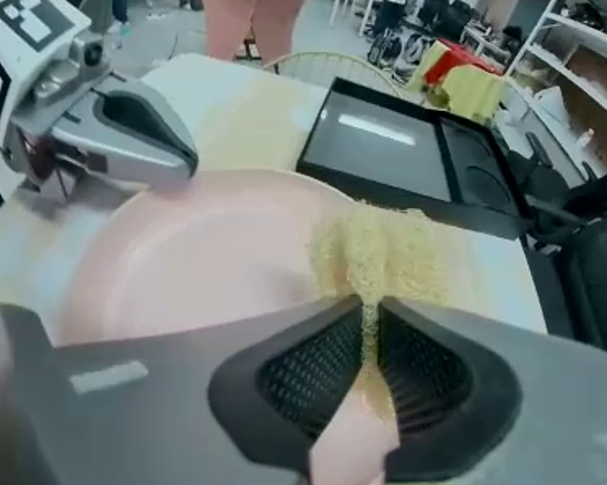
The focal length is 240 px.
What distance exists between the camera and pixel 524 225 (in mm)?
231

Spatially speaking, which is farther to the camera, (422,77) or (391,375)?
(422,77)

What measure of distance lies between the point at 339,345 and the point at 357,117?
0.33 meters

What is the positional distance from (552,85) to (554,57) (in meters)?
0.48

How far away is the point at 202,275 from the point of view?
20.2 cm

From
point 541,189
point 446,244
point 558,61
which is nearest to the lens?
point 446,244

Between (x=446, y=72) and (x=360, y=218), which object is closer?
(x=360, y=218)

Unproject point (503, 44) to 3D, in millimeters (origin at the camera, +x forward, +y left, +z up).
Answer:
(2044, -2854, 2830)

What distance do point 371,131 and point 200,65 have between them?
1.031 ft

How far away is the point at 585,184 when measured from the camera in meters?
0.59

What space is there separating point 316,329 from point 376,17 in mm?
4312

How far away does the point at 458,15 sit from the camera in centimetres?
238.9

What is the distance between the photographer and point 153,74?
0.33 meters

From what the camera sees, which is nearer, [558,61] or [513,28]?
[558,61]

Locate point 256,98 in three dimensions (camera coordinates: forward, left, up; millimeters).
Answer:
(326, 78, 203)

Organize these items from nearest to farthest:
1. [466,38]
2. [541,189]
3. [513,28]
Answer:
[541,189], [513,28], [466,38]

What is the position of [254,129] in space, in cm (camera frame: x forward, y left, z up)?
(29.5, 6.7, 13.8)

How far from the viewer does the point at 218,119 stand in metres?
0.29

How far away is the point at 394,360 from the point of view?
10.2cm

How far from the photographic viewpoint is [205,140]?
0.27 m

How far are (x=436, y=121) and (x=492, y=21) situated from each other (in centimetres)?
490.1

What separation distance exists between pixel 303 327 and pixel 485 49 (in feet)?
14.42

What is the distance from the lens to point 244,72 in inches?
14.14
